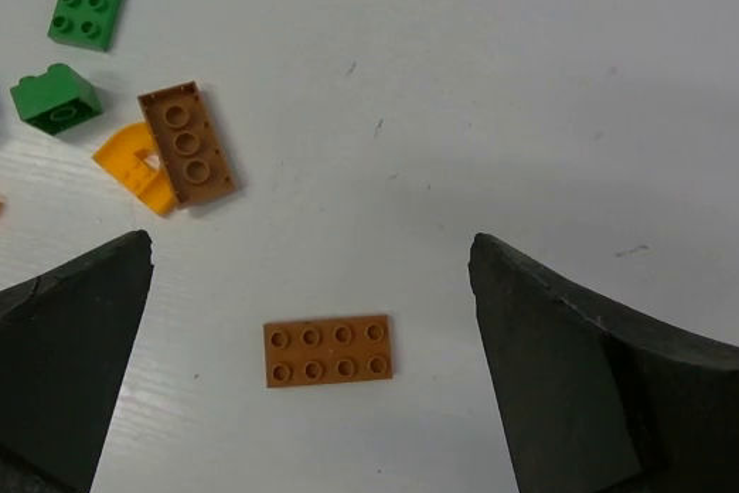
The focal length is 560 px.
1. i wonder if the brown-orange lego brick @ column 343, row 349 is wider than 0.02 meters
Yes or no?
yes
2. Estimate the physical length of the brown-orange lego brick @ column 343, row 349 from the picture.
0.063 meters
